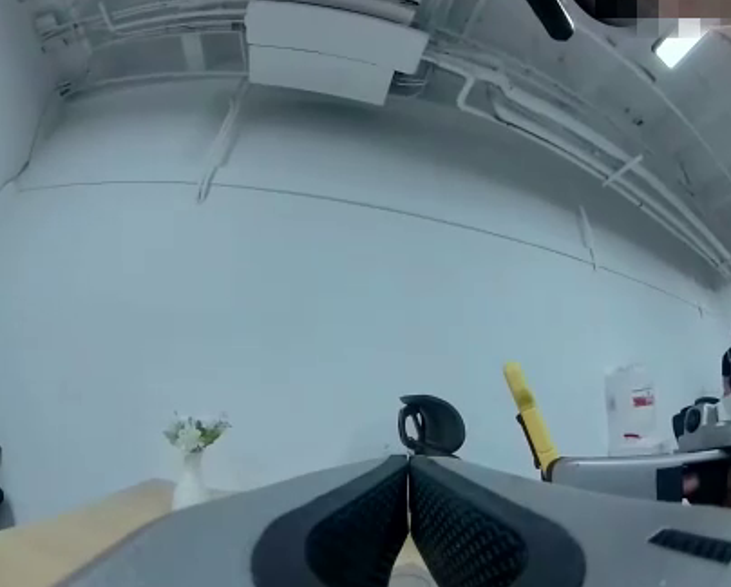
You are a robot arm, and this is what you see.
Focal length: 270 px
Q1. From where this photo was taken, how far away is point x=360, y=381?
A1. about 1.110 metres

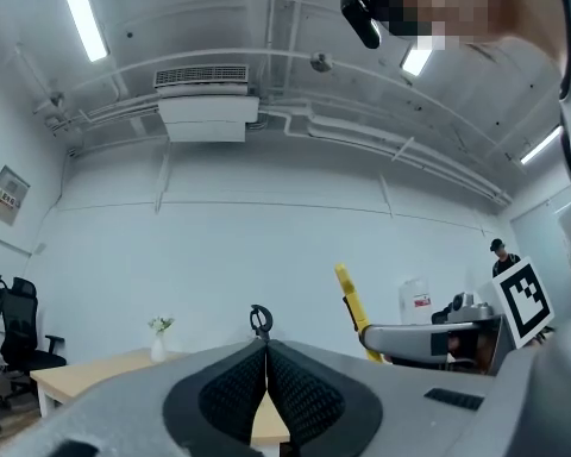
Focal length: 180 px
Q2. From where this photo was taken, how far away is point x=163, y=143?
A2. about 1.975 metres

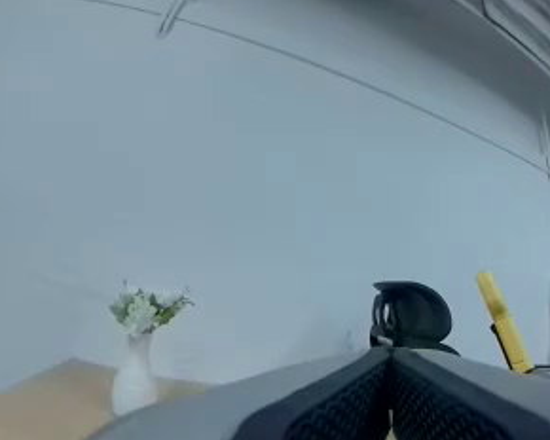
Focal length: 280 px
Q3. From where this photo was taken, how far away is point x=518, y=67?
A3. about 1.732 metres

